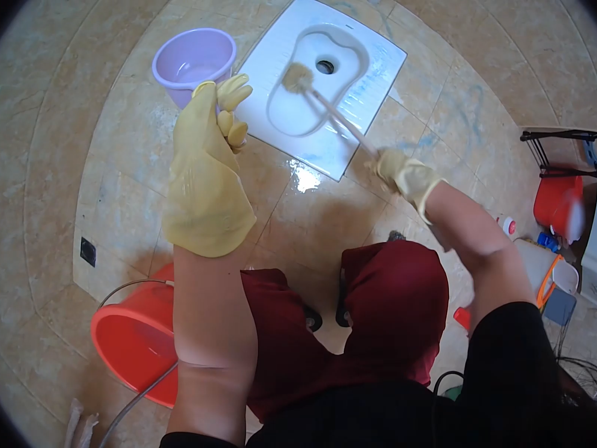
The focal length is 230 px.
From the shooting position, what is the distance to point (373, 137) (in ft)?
2.073

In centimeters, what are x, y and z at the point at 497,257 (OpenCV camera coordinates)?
(26.2, 4.6, 21.7)

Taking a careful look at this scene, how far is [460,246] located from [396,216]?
42.9cm

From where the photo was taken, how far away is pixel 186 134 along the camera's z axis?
0.618 feet

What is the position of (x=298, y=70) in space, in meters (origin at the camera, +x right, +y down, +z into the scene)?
(-0.003, -0.476, 0.603)

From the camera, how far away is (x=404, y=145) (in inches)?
25.45

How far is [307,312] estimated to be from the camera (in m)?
0.731

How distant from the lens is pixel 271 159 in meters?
0.627

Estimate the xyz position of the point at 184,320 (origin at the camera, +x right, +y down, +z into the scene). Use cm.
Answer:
(-12.6, 10.6, 21.5)

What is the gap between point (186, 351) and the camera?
216 mm

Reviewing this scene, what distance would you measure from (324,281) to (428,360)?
44.7cm

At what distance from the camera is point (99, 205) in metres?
0.596

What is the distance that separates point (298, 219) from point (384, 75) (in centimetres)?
53.9

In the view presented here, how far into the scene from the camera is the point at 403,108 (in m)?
0.611

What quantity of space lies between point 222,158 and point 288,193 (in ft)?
1.493

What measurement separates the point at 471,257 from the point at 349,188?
1.481 ft

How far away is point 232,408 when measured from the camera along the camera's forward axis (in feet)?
0.612
